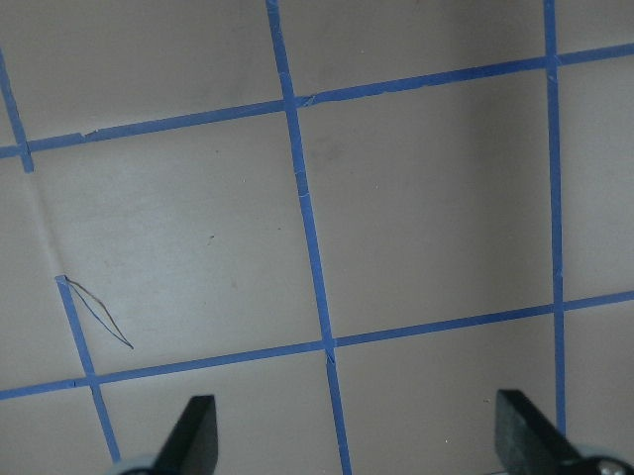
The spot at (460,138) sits 43 centimeters from the camera.
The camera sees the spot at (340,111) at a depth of 42 centimeters.
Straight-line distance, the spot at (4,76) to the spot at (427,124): 38 centimeters.
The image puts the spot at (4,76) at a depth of 40 centimeters.
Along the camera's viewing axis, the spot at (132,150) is 42 centimeters out.
